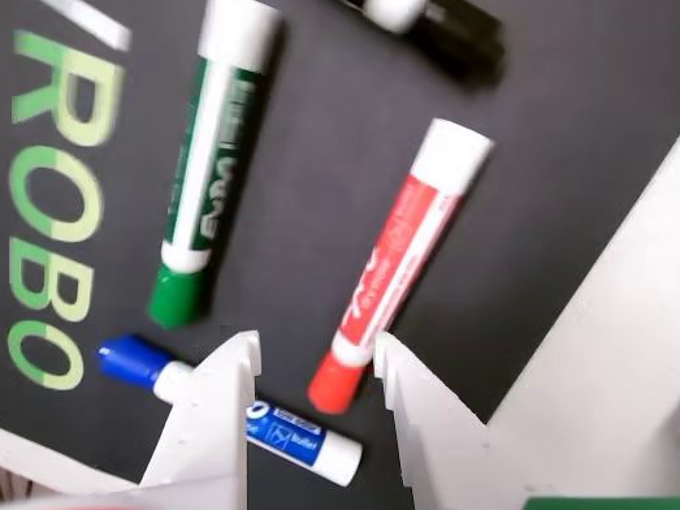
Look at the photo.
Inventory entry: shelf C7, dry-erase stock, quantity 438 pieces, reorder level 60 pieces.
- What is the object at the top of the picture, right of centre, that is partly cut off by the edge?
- It is a black marker.
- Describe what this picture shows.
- A white two-fingered gripper is above a dark mat with green, red, blue and black markers on it and large lettering along the left side.
- Give me the direct distance from the red marker @ [399, 264] to the green marker @ [204, 158]. Use a full sentence.
- The direct distance between the red marker @ [399, 264] and the green marker @ [204, 158] works out to 8.3 cm.
- From where this photo was taken, how far away is the blue marker @ [290, 436]? Use a full sentence.
- The camera's distance to the blue marker @ [290, 436] comes out to 15.9 cm.
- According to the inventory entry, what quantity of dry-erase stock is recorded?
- The recorded quantity is 438 pieces.
